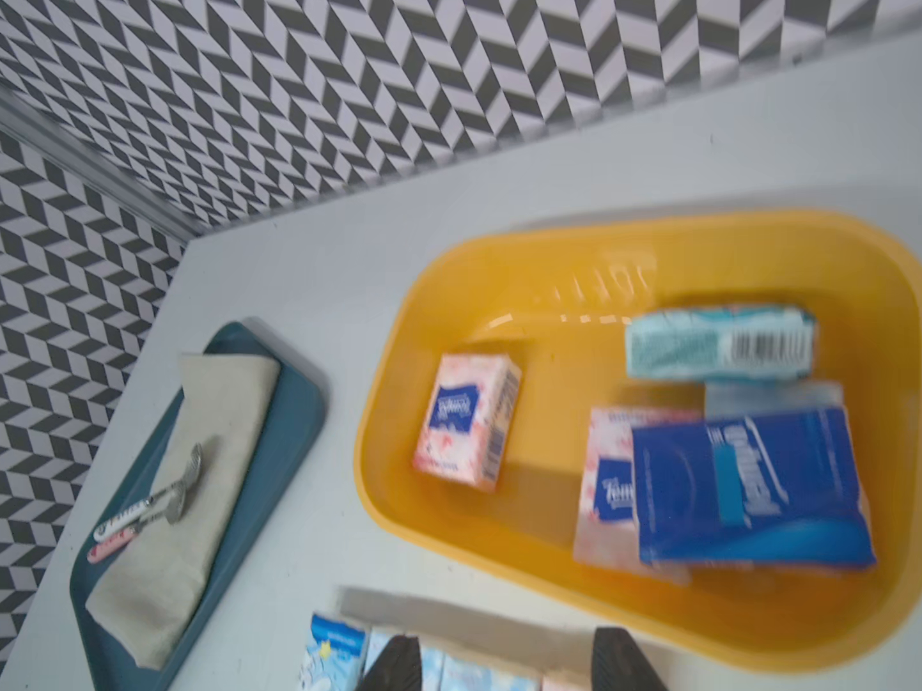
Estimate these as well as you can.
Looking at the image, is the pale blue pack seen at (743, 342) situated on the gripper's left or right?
Right.
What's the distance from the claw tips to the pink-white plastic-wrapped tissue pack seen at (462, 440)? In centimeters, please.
~15.1 centimeters.
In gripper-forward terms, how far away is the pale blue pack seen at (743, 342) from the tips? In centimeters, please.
~10.7 centimeters.
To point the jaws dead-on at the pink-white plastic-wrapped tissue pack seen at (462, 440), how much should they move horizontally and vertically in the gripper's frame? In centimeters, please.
0.8 centimeters left and 4.2 centimeters down.
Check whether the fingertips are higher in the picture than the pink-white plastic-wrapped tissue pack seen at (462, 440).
No.
